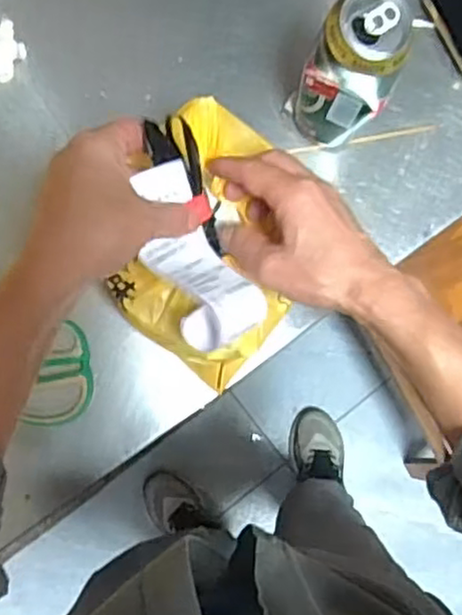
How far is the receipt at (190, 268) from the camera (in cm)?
49.5
